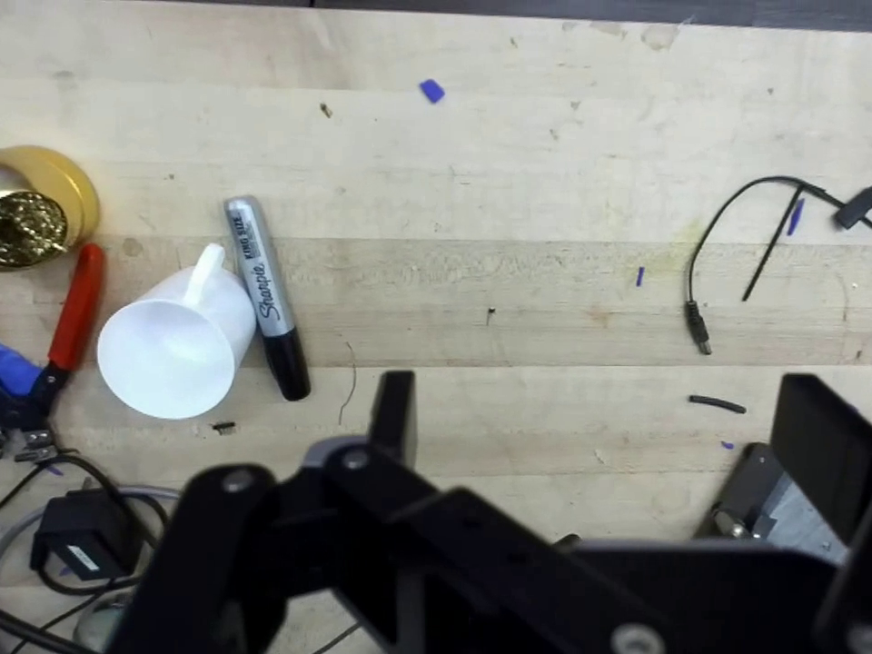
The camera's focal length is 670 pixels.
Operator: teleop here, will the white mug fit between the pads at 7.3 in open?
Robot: yes
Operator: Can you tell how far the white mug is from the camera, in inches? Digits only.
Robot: 14.4
